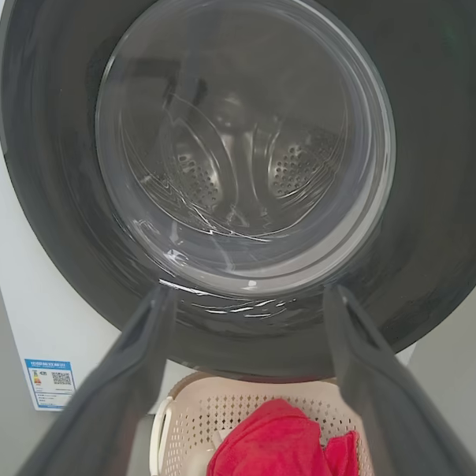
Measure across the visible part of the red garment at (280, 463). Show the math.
Actual size ≈ 21.5 cm
Edges: (209, 463), (357, 463)
Apparent size = 357 - 209 = 148 px
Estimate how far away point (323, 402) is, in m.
0.616
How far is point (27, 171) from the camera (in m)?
0.414
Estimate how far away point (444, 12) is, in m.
0.282
